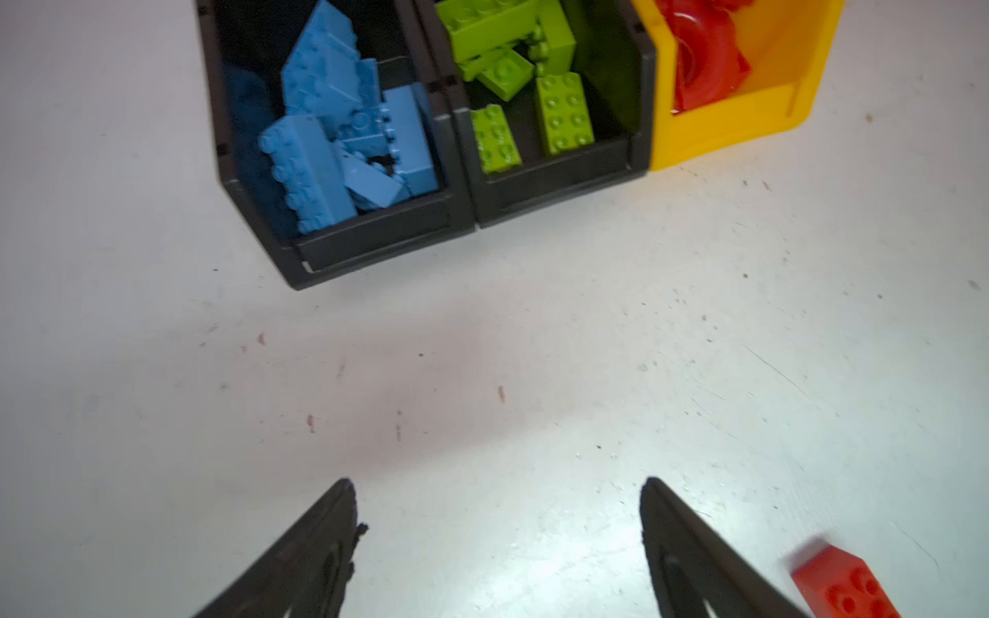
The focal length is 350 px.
Please report the distance between the lens and the on-edge blue brick at (293, 142).
A) 0.322 m B) 0.203 m
Answer: B)
From this vantage point, how far off is the black container at (249, 31)?
A) 0.230 m B) 0.024 m C) 0.051 m D) 0.108 m
Answer: A)
The on-edge blue brick at (293, 142) width?
A) 0.017 m B) 0.008 m C) 0.004 m D) 0.036 m
Answer: D)
Any idea how far the yellow container at (784, 31) is from the black container at (249, 31)?
A) 0.200 m B) 0.358 m
Answer: B)
